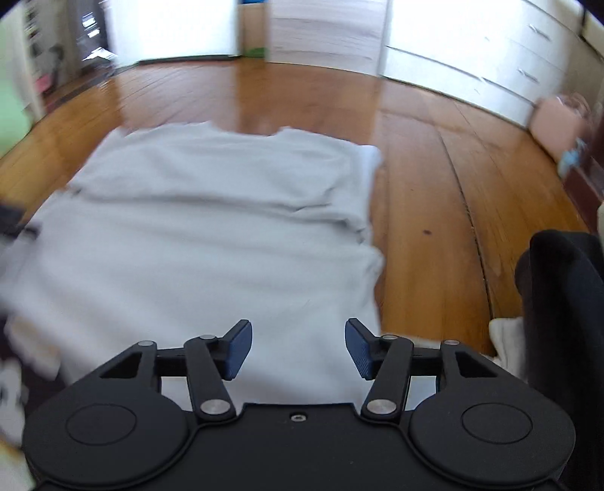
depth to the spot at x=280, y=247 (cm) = 28.1
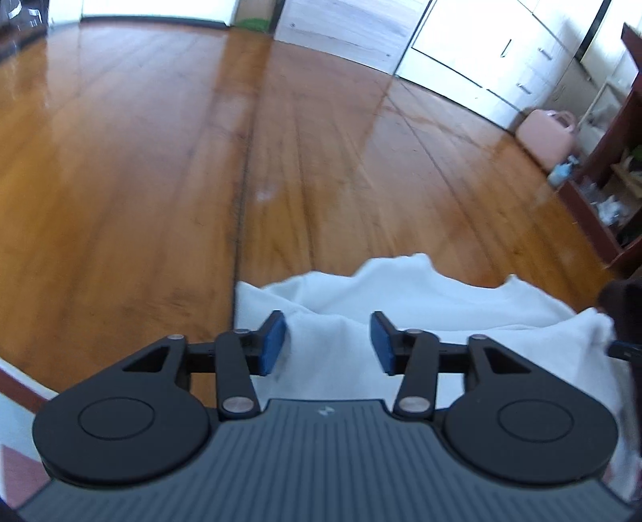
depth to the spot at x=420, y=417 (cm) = 5.8
